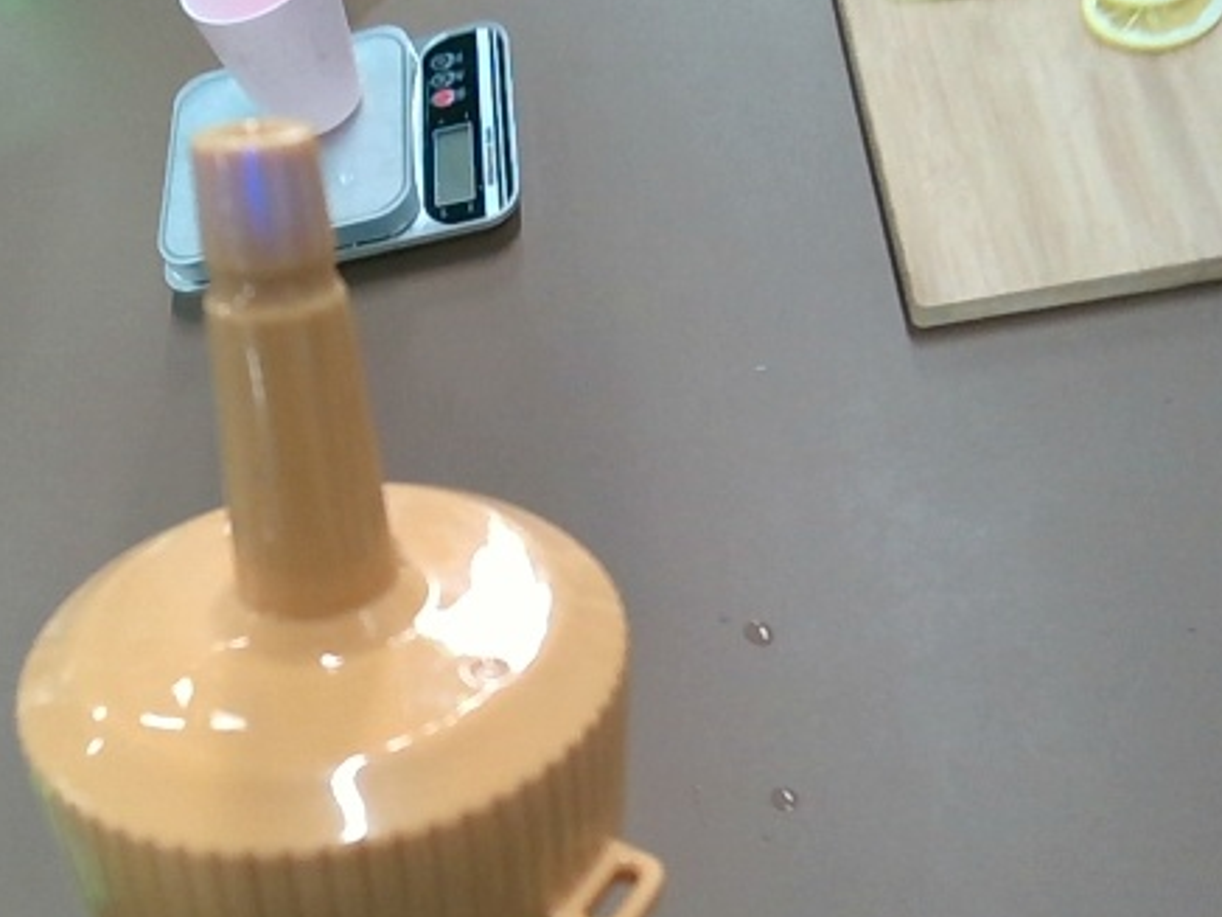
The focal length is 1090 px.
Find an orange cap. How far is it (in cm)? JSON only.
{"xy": [320, 724], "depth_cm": 7.5}
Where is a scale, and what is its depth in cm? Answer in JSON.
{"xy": [419, 169], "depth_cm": 57.4}
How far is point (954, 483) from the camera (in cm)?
45.6
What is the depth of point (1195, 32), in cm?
49.0
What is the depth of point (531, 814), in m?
0.076
